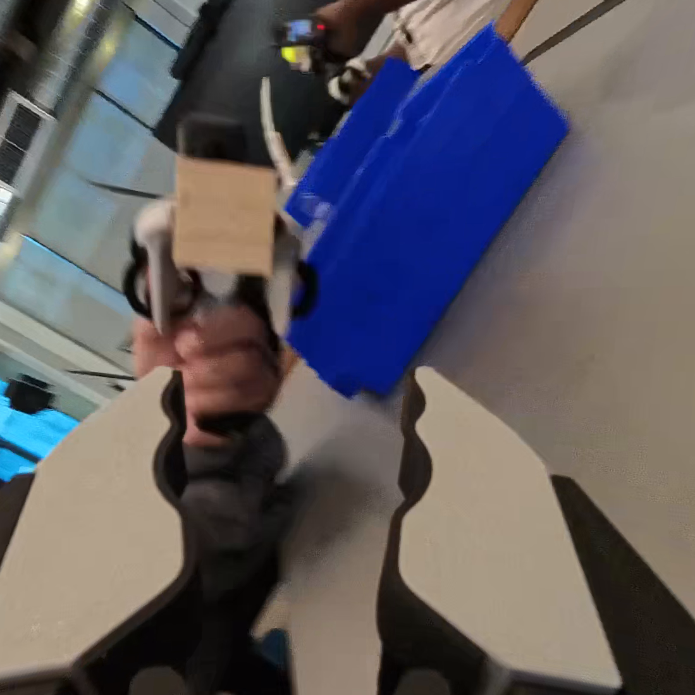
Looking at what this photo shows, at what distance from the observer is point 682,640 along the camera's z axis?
0.065 metres

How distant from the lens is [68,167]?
4.889 m

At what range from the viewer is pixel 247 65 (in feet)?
12.504

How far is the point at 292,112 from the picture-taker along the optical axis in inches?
153.29

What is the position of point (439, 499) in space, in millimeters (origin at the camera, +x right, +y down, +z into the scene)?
(15, 26, 85)

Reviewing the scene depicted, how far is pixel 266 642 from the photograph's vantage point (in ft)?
1.767

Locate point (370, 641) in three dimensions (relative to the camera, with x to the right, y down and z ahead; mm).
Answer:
(11, 164, 267)

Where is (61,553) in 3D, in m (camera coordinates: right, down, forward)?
(-0.042, 0.030, 0.068)

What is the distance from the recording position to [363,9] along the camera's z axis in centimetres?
106.9

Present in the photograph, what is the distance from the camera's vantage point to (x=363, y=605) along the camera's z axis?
0.960ft

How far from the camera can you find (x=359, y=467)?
0.412 meters

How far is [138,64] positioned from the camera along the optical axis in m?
4.817
